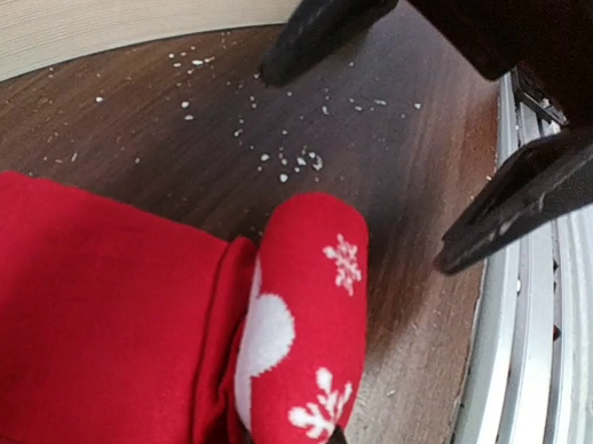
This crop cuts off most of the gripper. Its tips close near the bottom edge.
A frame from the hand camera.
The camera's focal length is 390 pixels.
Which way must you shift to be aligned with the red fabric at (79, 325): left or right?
Left for the red fabric at (79, 325).

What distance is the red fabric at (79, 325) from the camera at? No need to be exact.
Roughly 10 cm.

